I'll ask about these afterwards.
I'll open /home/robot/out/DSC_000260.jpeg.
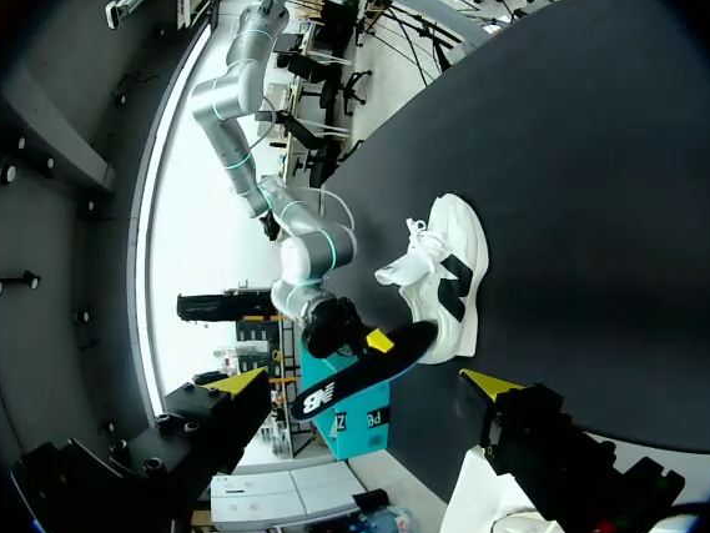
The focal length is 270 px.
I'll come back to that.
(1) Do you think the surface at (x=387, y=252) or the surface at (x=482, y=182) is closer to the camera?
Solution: the surface at (x=482, y=182)
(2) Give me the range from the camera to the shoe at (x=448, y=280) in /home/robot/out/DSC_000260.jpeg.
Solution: 38.9 centimetres
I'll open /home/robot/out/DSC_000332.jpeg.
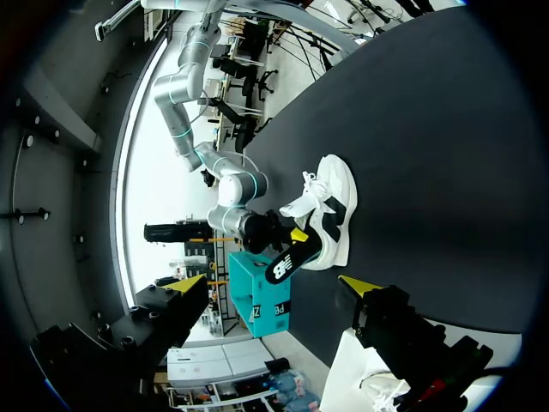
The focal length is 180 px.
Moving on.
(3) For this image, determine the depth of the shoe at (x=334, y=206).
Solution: 39.5 centimetres
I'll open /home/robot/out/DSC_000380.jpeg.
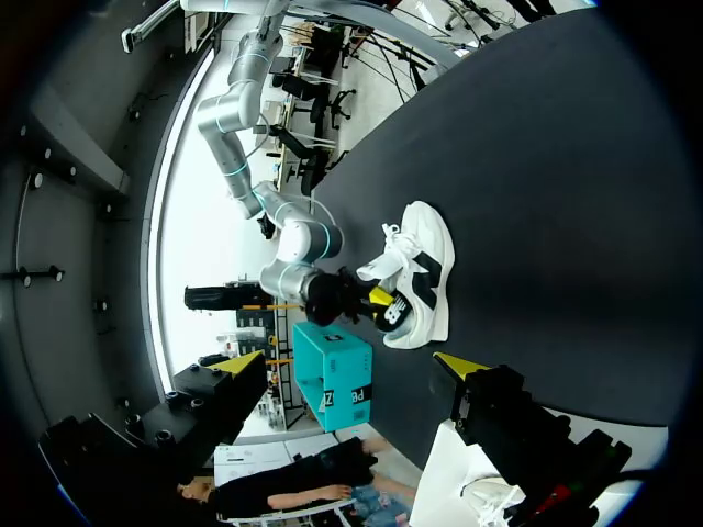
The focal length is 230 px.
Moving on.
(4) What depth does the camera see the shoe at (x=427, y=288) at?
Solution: 39.5 centimetres
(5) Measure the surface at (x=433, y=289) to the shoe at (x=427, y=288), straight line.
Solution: 1.3 centimetres
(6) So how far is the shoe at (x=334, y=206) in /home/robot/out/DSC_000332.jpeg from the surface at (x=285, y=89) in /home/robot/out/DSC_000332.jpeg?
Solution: 260.3 centimetres
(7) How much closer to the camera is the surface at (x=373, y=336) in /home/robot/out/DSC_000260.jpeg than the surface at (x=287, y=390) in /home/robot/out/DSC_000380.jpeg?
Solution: 298.6 centimetres
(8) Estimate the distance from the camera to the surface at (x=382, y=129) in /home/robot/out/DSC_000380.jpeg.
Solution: 61.7 centimetres
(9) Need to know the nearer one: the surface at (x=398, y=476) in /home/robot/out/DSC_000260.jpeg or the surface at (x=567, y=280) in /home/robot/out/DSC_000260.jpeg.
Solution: the surface at (x=567, y=280) in /home/robot/out/DSC_000260.jpeg
